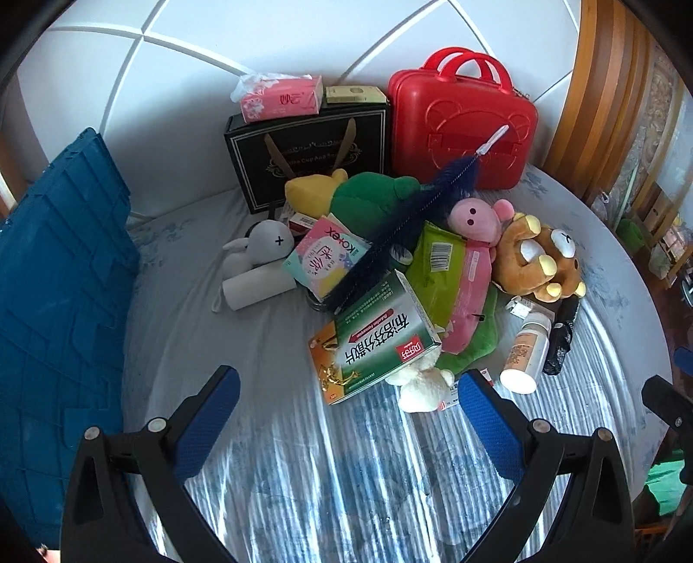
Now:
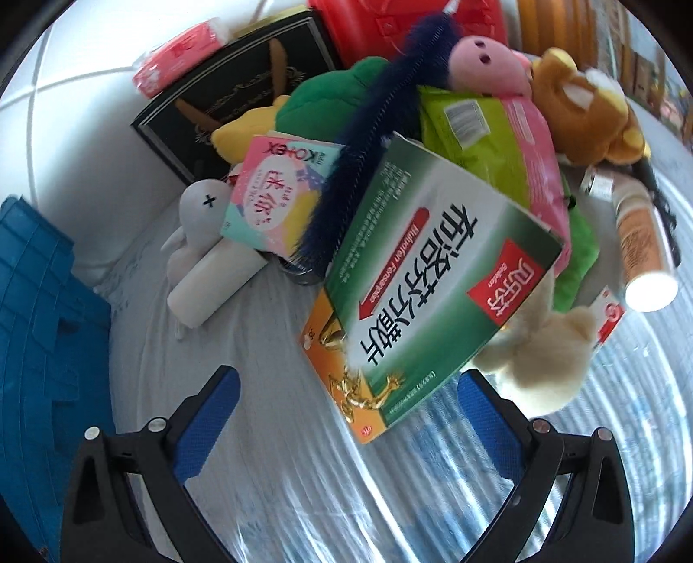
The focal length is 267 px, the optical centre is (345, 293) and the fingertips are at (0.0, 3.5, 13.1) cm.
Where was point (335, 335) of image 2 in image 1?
[332, 345]
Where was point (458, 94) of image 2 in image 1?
[446, 234]
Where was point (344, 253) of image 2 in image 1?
[351, 310]
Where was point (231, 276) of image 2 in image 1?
[272, 288]
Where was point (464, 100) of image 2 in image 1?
[446, 242]
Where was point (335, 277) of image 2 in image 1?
[343, 319]
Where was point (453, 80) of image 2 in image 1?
[446, 225]
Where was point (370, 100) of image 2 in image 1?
[393, 218]
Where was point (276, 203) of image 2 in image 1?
[323, 266]
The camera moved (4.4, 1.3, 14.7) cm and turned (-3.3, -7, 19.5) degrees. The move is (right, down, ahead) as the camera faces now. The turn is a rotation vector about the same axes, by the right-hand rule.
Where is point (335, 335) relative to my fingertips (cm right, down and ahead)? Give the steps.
Match in image 1: (332, 345)
Lens distortion: small
Without the rotation = (332, 345) rotated by (3.3, 7, -19.5) degrees = (379, 326)
Disparity in x = 379 - 335 = 44 px
Pixels from centre = 379 - 345 = 34 px
Depth = (focal length × move right - pixels from centre × move ahead) / disparity = (267 × 4.4 - 34 × 14.7) / 44 = (1174.8 - 499.8) / 44 = 675 / 44 = 15.3 cm
Right of the camera = (x - centre x) × depth / focal length = (335 - 345) × 15.3 / 267 = -0.6 cm
Down from the camera = (y - centre y) × depth / focal length = (335 - 293) × 15.3 / 267 = 2.4 cm
Offset = (right, down, depth) - fingertips = (-0.6, 2.4, 15.3) - (0.0, 3.5, 13.1) = (-0.6, -1.1, 2.2) cm
Between the fingers? no
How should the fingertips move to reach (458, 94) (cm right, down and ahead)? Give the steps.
Match in image 1: (446, 234)
Lens distortion: too large to triangulate
Depth ≈ 14.5 cm
Right of the camera ≈ 8.5 cm
Down from the camera ≈ -14.9 cm
Offset = (right, down, depth) - fingertips = (8.5, -14.9, 14.5) - (0.0, 3.5, 13.1) = (8.5, -18.4, 1.4) cm
Between the fingers? no
